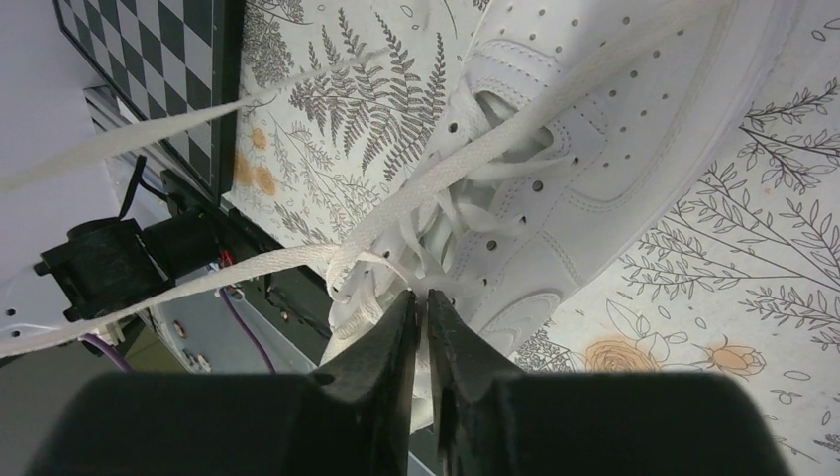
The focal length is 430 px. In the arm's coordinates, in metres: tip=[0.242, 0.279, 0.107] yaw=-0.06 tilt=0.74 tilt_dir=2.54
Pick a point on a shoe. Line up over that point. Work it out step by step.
Shoe: at (607, 84)
Spot straight below the gripper: (426, 291)
Error right in the picture ≈ 0.037 m
Error up in the picture ≈ 0.068 m
Picture right, in the arm's axes = (cos(yaw), sin(yaw)) = (cos(-0.06), sin(-0.06)) = (0.998, -0.060)
Picture up, in the arm's axes = (-sin(yaw), cos(yaw)) = (0.060, 0.998)
Move = error right * picture right + error up * picture up = 0.037 * (0.998, -0.060) + 0.068 * (0.060, 0.998) = (0.041, 0.066) m
Target = tip + move = (0.242, 0.279) + (0.041, 0.066) = (0.283, 0.345) m
Distance to move = sqrt(0.041^2 + 0.066^2) = 0.078 m
Lined up already (within 0.02 m)? 0.078 >= 0.02, so no
